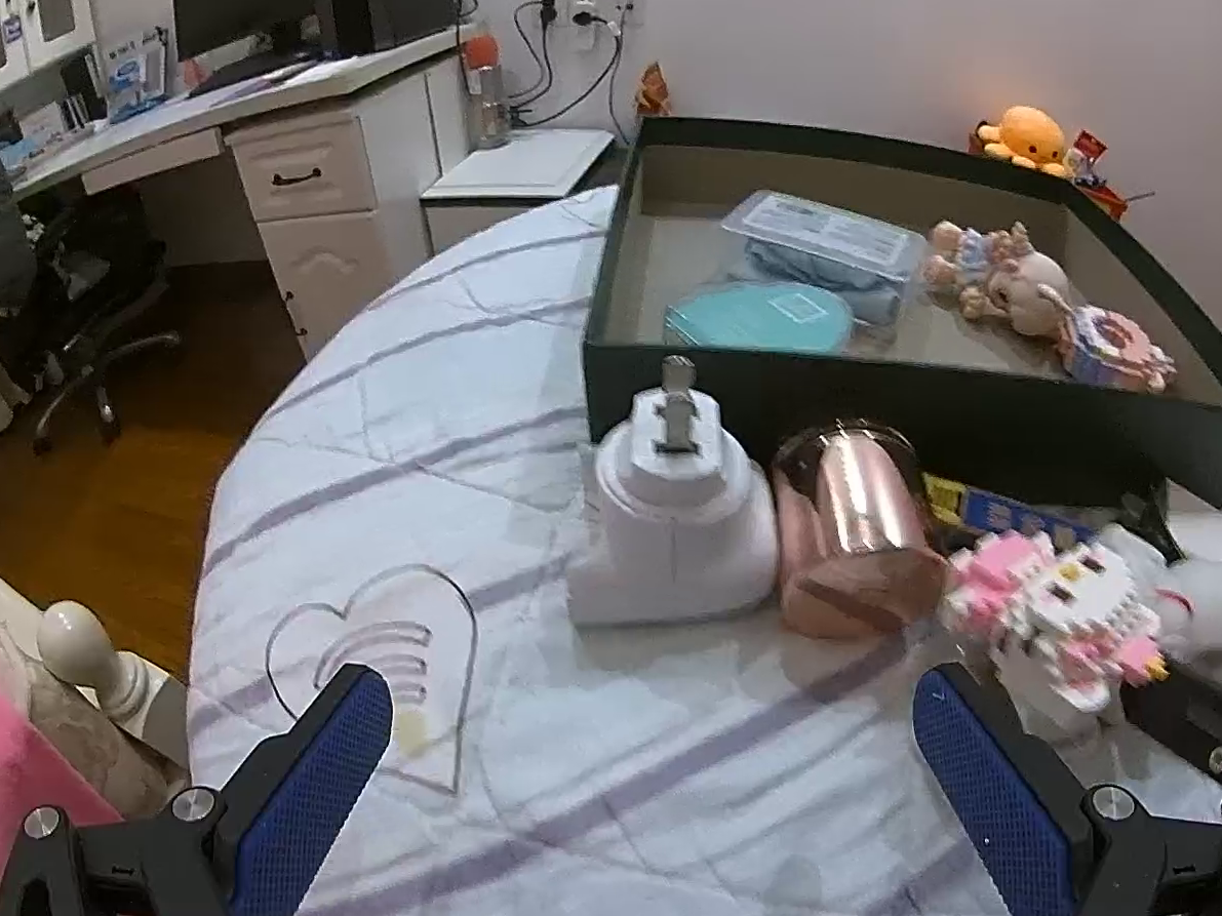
<question>How long is the shiny pink metal cup at column 864, row 568 please? Use cm.</question>
<answer>5.9</answer>
